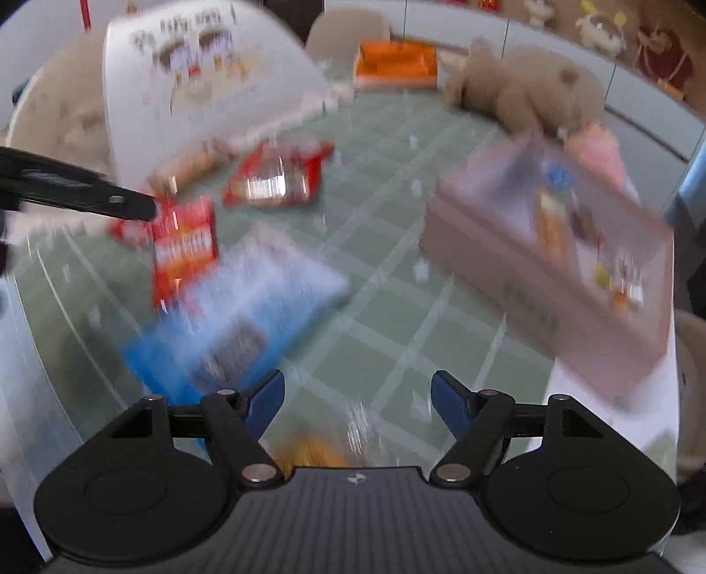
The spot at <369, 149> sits 35.8 centimetres from the camera.
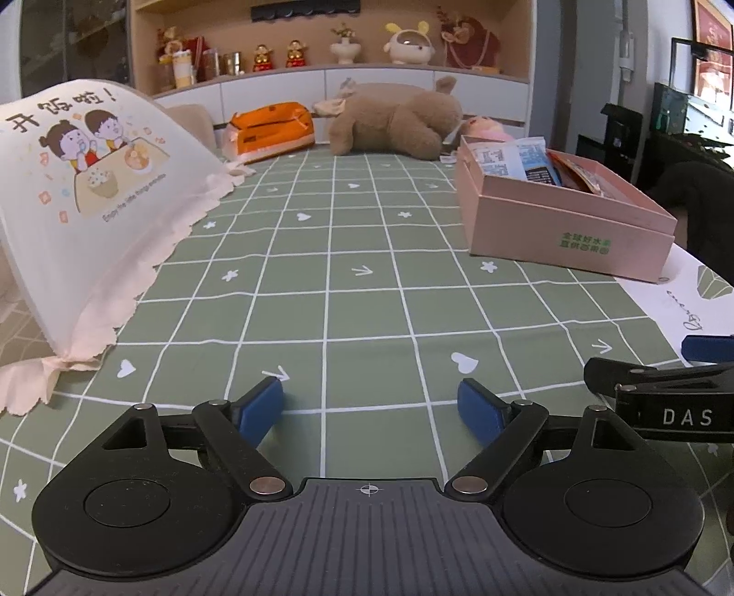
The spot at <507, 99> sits 112.7 centimetres from the camera.
